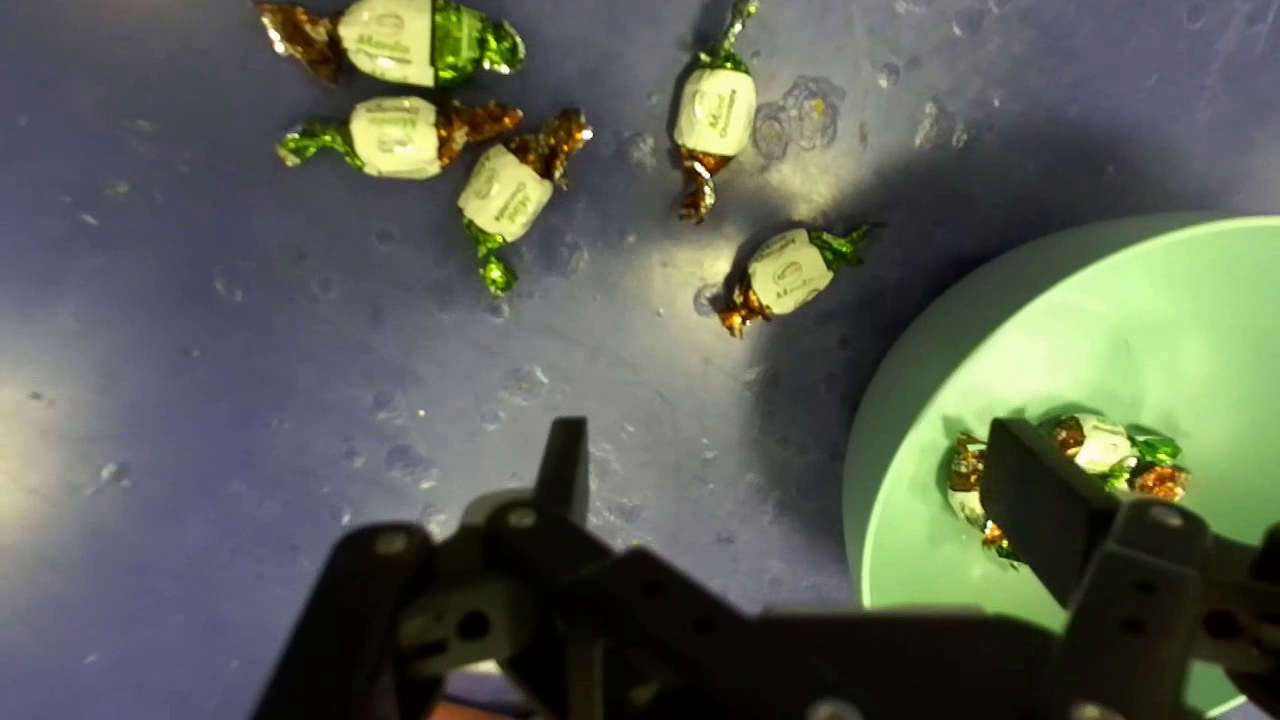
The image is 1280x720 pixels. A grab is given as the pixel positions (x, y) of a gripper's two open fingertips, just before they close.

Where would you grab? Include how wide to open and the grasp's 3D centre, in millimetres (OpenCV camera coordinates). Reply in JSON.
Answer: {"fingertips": [[751, 209], [819, 320]], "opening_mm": 44, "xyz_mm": [43, -29, 227]}

